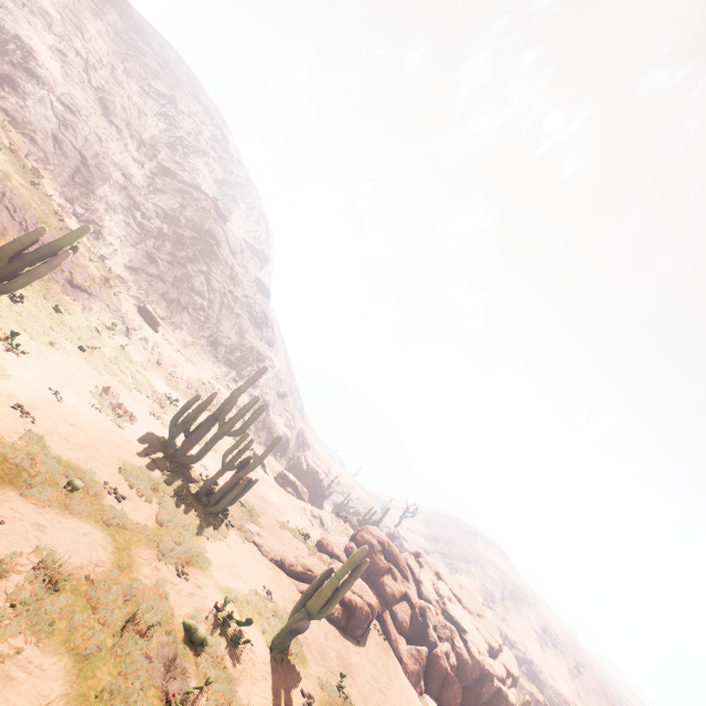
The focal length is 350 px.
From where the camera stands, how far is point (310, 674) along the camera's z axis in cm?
1010

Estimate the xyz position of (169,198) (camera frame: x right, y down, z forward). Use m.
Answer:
(-26.60, -22.45, 51.12)

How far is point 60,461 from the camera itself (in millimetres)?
8477

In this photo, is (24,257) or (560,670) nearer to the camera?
(24,257)

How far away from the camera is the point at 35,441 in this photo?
816 cm

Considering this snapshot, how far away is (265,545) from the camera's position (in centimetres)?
1504

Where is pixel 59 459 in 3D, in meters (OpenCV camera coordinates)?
(-7.10, 2.57, 8.52)

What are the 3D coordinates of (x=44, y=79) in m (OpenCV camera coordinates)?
(-32.18, -28.50, 36.84)

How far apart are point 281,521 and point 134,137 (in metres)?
62.0

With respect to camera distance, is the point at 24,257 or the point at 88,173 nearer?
the point at 24,257

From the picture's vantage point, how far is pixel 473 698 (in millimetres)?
17203

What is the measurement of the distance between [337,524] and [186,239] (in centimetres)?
4195

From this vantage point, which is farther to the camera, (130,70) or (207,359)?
(130,70)

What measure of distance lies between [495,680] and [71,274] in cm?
3226

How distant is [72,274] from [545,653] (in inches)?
3121

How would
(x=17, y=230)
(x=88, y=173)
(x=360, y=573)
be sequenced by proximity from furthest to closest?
1. (x=88, y=173)
2. (x=17, y=230)
3. (x=360, y=573)

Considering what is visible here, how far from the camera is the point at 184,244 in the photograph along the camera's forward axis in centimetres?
4747

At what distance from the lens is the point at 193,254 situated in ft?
157

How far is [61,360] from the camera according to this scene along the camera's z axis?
13.8 m

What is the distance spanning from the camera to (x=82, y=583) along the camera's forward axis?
6.32m

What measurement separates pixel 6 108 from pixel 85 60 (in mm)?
26045

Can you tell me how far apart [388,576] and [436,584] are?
3707 mm

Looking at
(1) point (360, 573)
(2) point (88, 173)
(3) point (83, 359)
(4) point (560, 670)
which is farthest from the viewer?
(4) point (560, 670)
